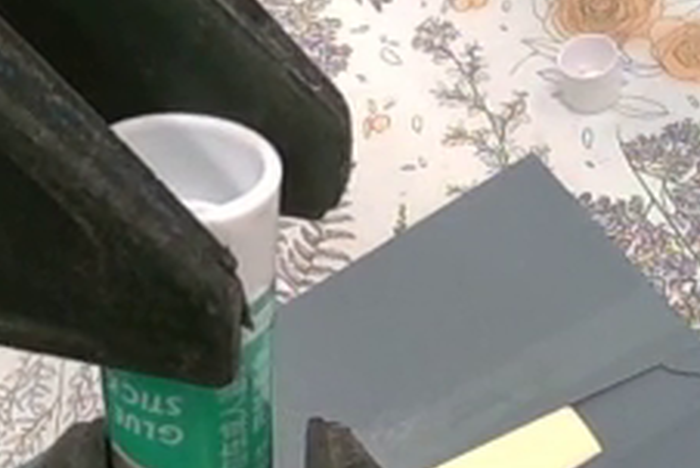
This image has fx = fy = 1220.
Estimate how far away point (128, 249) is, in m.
0.107
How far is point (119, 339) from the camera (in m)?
0.114
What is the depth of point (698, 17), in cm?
43.7
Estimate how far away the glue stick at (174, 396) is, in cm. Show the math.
Actual size: about 1.8 cm
Edge pixels: (103, 396), (274, 396)
Size in pixels = 274 - 103 = 171 px
Distance = focal length * actual size / size in pixels = 1220 * 1.8 / 171 = 12.8 cm
